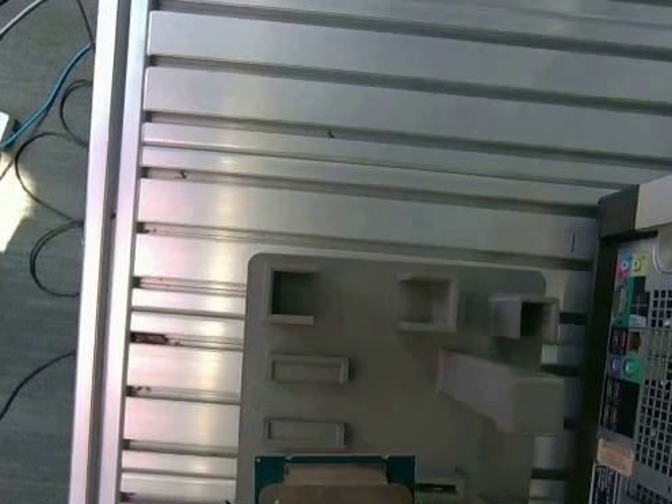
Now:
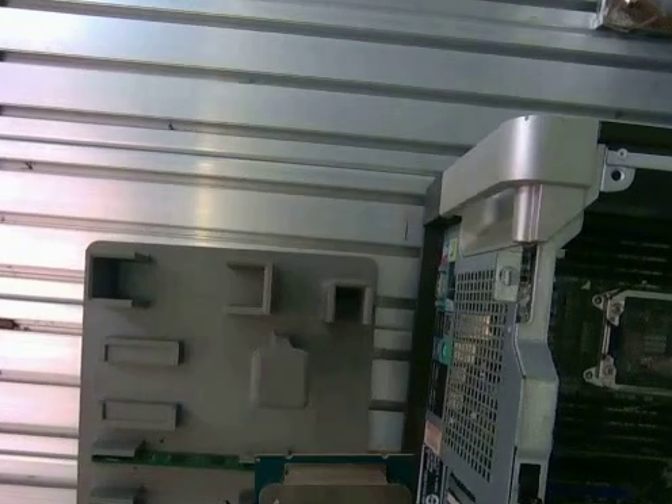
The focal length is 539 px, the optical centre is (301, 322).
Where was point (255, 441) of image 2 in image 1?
[420, 459]
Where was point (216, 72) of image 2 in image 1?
[381, 79]
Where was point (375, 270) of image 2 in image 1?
[544, 284]
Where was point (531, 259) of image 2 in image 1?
out of view
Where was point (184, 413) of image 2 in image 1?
[351, 433]
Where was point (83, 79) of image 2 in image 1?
[244, 85]
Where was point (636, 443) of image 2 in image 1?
out of view
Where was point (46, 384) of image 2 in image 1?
[202, 401]
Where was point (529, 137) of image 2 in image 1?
out of view
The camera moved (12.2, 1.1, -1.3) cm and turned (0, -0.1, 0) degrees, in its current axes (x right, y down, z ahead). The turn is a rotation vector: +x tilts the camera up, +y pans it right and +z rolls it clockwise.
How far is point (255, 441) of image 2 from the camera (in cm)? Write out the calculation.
Same point in image 1: (420, 459)
Lens distortion: small
With the camera's turn undone = (420, 459) rotated by (0, 0.1, 0) degrees = (421, 459)
Disparity in x = 421 − 255 = 166 px
Pixels from centre = 421 − 301 = 120 px
Depth = (focal length × move right − pixels from centre × move ahead) / disparity = (539 × 12.2 − 120 × (-1.3)) / 166 = (6575.8 − (-156)) / 166 = 6731.8 / 166 = 40.6 cm
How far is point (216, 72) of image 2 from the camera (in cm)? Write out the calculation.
Same point in image 1: (381, 79)
Lens distortion: small
With the camera's turn undone = (381, 79) rotated by (0, 0.1, 0) degrees = (382, 79)
Disparity in x = 382 − 216 = 166 px
Pixels from centre = 382 − 301 = 81 px
Depth = (focal length × move right − pixels from centre × move ahead) / disparity = (539 × 12.2 − 81 × (-1.3)) / 166 = (6575.8 − (-105.3)) / 166 = 6681.1 / 166 = 40.2 cm
